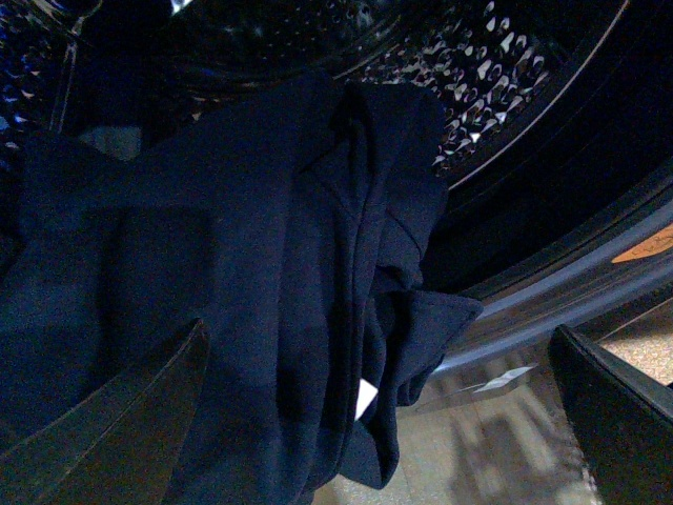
Query: Turn the picture a quarter turn counterclockwise: would the small white tag at [368, 391] be above or below the yellow-orange sticker at [659, 242]?
[A] below [B] above
Result: [A]
Query: If every pixel's x were replaced by width minus x, which side would the yellow-orange sticker at [659, 242] land on, left or right?
[A] left [B] right
Result: [A]
